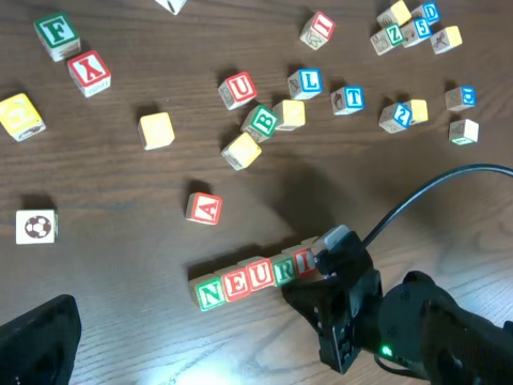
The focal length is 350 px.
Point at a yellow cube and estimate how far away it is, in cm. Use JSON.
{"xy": [155, 129], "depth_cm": 36.5}
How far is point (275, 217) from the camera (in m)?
0.442
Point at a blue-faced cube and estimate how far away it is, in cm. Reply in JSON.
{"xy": [305, 85], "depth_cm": 43.6}
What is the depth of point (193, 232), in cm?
40.1
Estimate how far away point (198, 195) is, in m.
0.376
